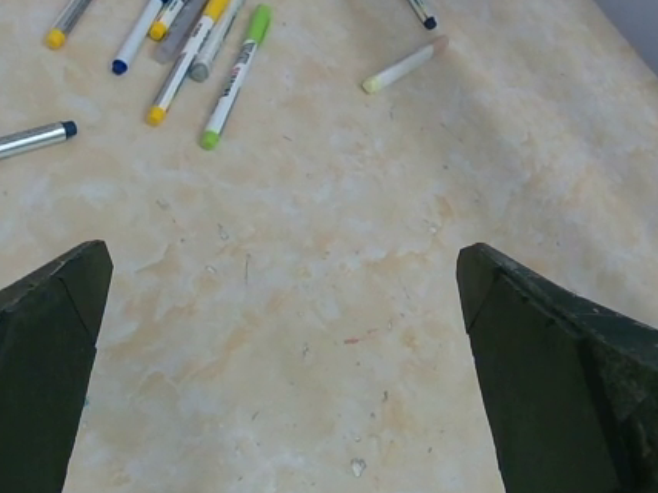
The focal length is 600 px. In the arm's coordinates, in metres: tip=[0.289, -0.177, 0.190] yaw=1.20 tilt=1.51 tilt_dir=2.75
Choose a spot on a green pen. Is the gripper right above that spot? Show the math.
Green pen: pixel (262, 16)
Spot straight below the gripper: (151, 427)
Gap right in the picture ~ 0.037 m
Gap up in the picture ~ 0.292 m
Picture right, in the arm's axes = (cos(yaw), sin(yaw)) = (cos(1.20), sin(1.20)) = (0.362, 0.932)
Picture up, in the arm's axes = (-sin(yaw), cos(yaw)) = (-0.932, 0.362)
Move = gap right * picture right + gap up * picture up = 0.037 * (0.362, 0.932) + 0.292 * (-0.932, 0.362) = (-0.259, 0.140) m
Goal = tip + move = (0.289, -0.177) + (-0.259, 0.140) = (0.030, -0.037) m
Length of the move = sqrt((-0.259)**2 + 0.140**2) = 0.294 m
Lined up (within 0.02 m)? 0.294 >= 0.02, so no
